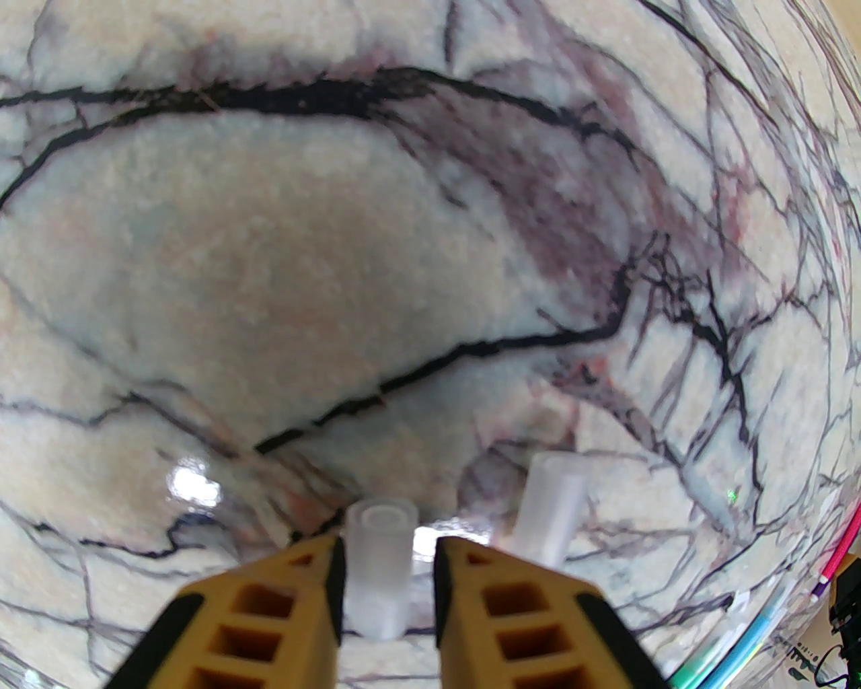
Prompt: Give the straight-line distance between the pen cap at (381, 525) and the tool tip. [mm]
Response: 4 millimeters in a straight line.

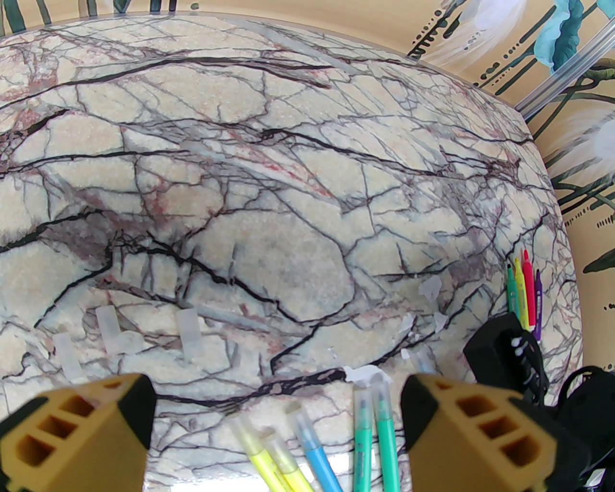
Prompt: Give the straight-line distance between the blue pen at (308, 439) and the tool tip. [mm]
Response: 164 millimeters in a straight line.

